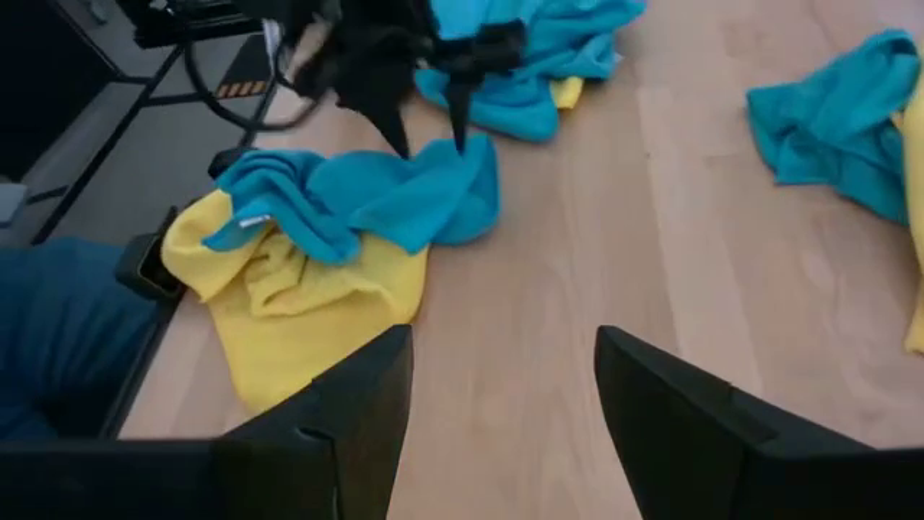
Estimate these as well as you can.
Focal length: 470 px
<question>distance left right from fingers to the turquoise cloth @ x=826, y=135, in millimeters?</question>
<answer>259 mm to the right</answer>
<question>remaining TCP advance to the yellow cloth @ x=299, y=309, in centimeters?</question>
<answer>24.7 cm</answer>
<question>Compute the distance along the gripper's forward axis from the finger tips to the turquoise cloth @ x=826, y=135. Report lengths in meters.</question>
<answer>0.263 m</answer>
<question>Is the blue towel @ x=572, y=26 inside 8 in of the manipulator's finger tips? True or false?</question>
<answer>false</answer>
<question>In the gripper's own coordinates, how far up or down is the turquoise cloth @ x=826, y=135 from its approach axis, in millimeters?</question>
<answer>23 mm up</answer>
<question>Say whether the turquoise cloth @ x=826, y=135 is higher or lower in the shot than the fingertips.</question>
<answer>higher</answer>
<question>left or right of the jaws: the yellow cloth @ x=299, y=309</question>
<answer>left</answer>
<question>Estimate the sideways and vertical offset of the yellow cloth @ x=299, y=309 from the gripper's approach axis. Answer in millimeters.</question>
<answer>147 mm to the left, 114 mm down</answer>
